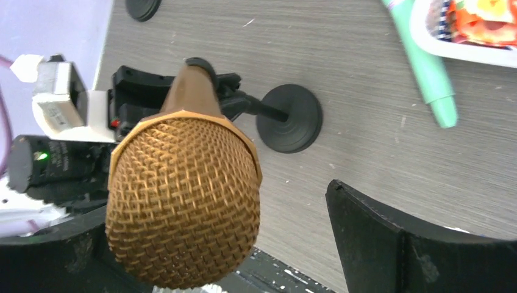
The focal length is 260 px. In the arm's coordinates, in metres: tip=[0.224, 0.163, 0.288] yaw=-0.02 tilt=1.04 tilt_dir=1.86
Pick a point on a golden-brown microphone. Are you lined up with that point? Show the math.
Golden-brown microphone: at (183, 215)
Going straight down, the gripper lands at: (339, 176)
Error right in the picture: about 0.028 m (as if seen from straight overhead; perspective puts the point's pixel left of the landing spot)
Error up in the picture: about -0.004 m
Picture right, in the arm's axes = (cos(yaw), sin(yaw)) = (cos(-0.02), sin(-0.02)) = (1.000, -0.020)
Picture up, in the arm's axes = (-sin(yaw), cos(yaw)) = (0.020, 1.000)
Move = error right * picture right + error up * picture up = 0.028 * (1.000, -0.020) + (-0.004) * (0.020, 1.000) = (0.028, -0.005) m
Goal = tip + move = (0.224, 0.163) + (0.028, -0.005) = (0.252, 0.158) m
Length of the move = sqrt(0.028^2 + (-0.005)^2) = 0.028 m
Lined up (within 0.02 m)? 0.028 >= 0.02, so no
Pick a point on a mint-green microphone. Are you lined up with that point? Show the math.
Mint-green microphone: at (430, 70)
Going straight down, the gripper lands at: (339, 176)
Error right in the picture: about 0.118 m
Error up in the picture: about 0.128 m
Picture right, in the arm's axes = (cos(yaw), sin(yaw)) = (cos(-0.02), sin(-0.02)) = (1.000, -0.020)
Picture up, in the arm's axes = (-sin(yaw), cos(yaw)) = (0.020, 1.000)
Move = error right * picture right + error up * picture up = 0.118 * (1.000, -0.020) + 0.128 * (0.020, 1.000) = (0.121, 0.126) m
Goal = tip + move = (0.224, 0.163) + (0.121, 0.126) = (0.345, 0.289) m
Length of the move = sqrt(0.121^2 + 0.126^2) = 0.175 m
Lined up (within 0.02 m)? 0.175 >= 0.02, so no
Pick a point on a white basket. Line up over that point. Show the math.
White basket: at (500, 60)
Going straight down, the gripper lands at: (339, 176)
Error right in the picture: about 0.161 m
Error up in the picture: about 0.103 m
Picture right, in the arm's axes = (cos(yaw), sin(yaw)) = (cos(-0.02), sin(-0.02)) = (1.000, -0.020)
Picture up, in the arm's axes = (-sin(yaw), cos(yaw)) = (0.020, 1.000)
Move = error right * picture right + error up * picture up = 0.161 * (1.000, -0.020) + 0.103 * (0.020, 1.000) = (0.163, 0.100) m
Goal = tip + move = (0.224, 0.163) + (0.163, 0.100) = (0.387, 0.263) m
Length of the move = sqrt(0.163^2 + 0.100^2) = 0.191 m
Already lined up (within 0.02 m)? 0.191 >= 0.02, so no
